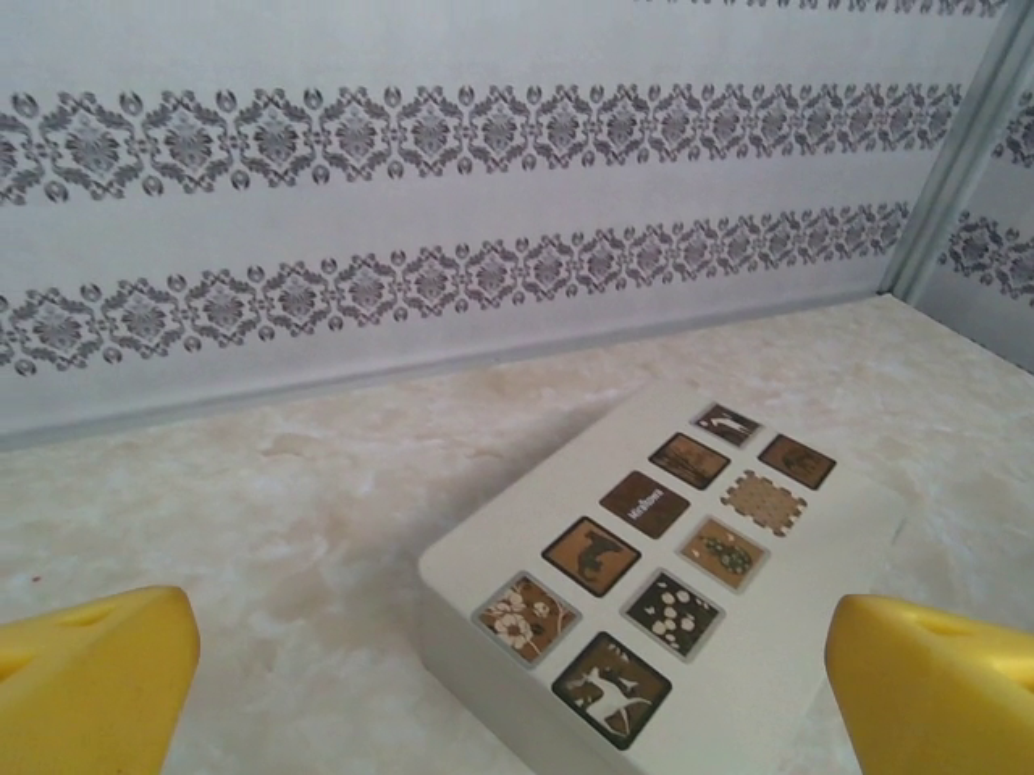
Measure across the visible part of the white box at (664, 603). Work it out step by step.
Physical span ≈ 17.6 cm
Edges: (493, 501), (815, 693)
Span in the image = √((815 − 493)² + (693 − 501)²) = 375 px
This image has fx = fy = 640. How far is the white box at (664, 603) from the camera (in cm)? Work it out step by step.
Distance = focal length × physical span / span in the image = 640 × 17.6 / 375 = 30.0 cm
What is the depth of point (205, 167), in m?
0.462
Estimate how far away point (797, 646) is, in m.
0.291
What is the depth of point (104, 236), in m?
0.461
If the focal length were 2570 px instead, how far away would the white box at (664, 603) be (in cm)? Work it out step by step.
Distance = focal length × physical span / span in the image = 2570 × 17.6 / 375 = 120.6 cm
